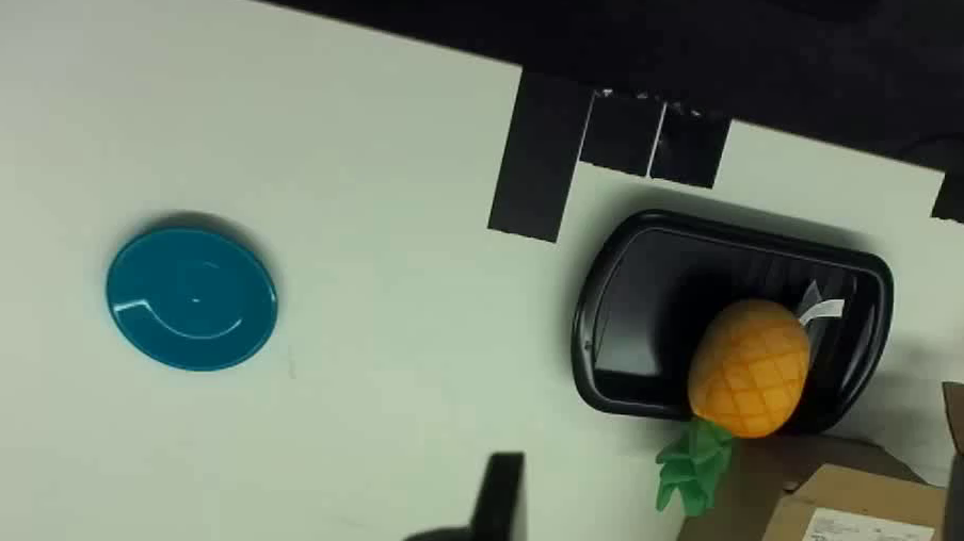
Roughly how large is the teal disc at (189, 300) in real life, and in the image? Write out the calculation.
Actual size ≈ 9.8 cm
Edges: (155, 360), (228, 235)
Apparent size = √((228 - 155)² + (360 - 235)²) = 145 px
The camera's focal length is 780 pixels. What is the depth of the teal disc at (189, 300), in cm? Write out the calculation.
Depth = focal length · actual size / apparent size = 780 · 9.8 / 145 = 52.7 cm
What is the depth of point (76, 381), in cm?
51.1
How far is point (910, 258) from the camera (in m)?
0.628
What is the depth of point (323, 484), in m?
0.585
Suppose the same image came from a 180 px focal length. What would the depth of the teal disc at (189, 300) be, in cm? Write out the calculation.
Depth = focal length · actual size / apparent size = 180 · 9.8 / 145 = 12.2 cm
